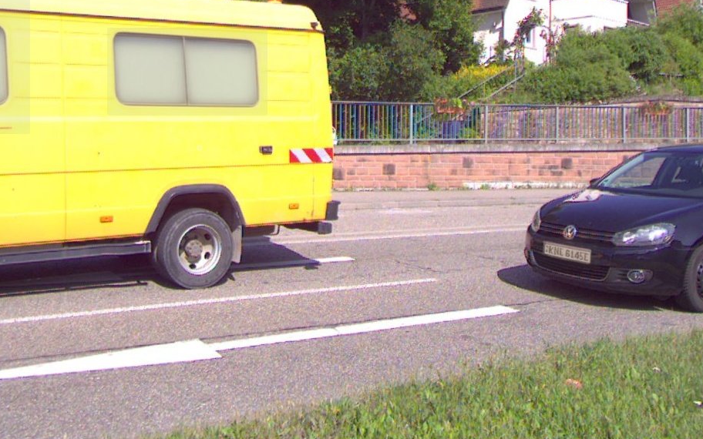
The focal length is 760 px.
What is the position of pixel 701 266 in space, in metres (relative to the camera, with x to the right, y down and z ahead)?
(3.08, 0.38, 7.11)

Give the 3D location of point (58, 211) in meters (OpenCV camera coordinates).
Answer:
(-2.56, -0.06, 6.46)

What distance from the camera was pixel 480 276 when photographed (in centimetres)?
812

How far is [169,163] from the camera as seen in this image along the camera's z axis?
7027 mm

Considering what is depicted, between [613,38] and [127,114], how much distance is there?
2738cm

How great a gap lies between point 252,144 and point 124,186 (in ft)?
4.50

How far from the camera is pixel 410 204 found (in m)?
15.2

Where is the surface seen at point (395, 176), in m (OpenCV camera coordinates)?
(1.06, -1.02, 18.87)

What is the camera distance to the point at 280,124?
7.70m

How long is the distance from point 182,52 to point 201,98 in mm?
464

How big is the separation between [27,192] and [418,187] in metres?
12.6

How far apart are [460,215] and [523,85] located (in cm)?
1716

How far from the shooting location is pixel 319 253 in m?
9.25

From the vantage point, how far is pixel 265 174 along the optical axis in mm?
7611

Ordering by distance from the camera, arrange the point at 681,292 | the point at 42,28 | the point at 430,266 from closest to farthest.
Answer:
the point at 42,28, the point at 681,292, the point at 430,266

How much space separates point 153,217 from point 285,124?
5.47ft

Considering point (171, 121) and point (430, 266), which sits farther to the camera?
point (430, 266)

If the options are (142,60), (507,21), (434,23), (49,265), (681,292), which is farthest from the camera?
(507,21)

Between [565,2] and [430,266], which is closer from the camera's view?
[430,266]

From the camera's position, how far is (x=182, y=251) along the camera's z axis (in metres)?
7.40

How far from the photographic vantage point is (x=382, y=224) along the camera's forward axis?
40.1 feet

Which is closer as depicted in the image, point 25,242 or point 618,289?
point 25,242

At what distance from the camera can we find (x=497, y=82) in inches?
1269
